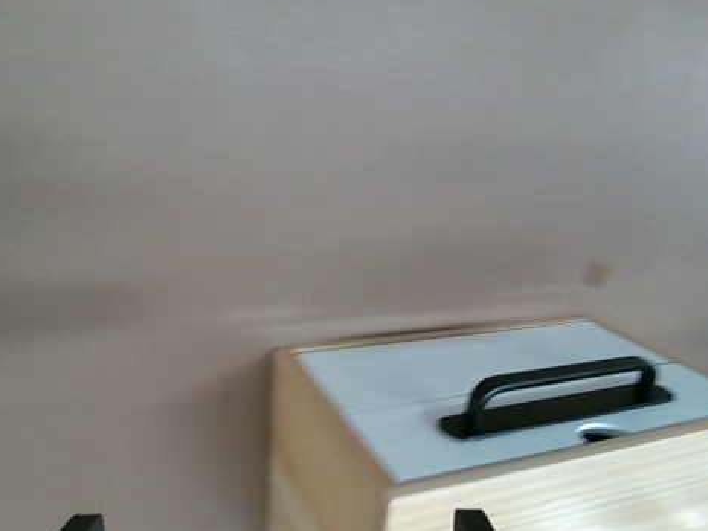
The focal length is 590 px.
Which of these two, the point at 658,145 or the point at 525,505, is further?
the point at 658,145

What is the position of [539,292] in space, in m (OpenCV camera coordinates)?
(0.181, 0.027, 0.590)

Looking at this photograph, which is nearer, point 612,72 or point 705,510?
point 705,510

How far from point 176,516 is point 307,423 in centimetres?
17.1

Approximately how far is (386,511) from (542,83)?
380mm

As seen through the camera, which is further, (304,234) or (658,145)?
(658,145)

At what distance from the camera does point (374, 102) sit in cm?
46.0

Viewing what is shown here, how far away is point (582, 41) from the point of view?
1.718 feet

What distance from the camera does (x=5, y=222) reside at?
0.375m

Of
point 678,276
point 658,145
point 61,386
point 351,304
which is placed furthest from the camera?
point 678,276

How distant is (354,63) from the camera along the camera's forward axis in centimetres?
44.5

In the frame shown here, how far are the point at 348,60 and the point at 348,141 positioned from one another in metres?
0.058

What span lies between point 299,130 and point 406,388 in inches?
8.15

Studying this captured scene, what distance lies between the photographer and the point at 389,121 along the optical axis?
47.0 cm

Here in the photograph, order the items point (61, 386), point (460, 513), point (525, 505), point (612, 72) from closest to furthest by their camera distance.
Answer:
point (460, 513) < point (525, 505) < point (61, 386) < point (612, 72)

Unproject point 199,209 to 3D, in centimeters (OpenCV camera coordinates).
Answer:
(-11.3, -4.0, 42.7)

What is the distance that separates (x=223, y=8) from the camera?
1.299 ft

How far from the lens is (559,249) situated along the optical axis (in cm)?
58.3

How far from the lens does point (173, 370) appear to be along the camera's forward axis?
45.3 centimetres

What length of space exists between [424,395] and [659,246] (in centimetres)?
36.3

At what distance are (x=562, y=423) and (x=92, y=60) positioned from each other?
39.0cm

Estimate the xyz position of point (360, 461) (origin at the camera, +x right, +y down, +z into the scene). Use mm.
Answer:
(4, 116, 345)

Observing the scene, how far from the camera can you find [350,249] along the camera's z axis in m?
0.488
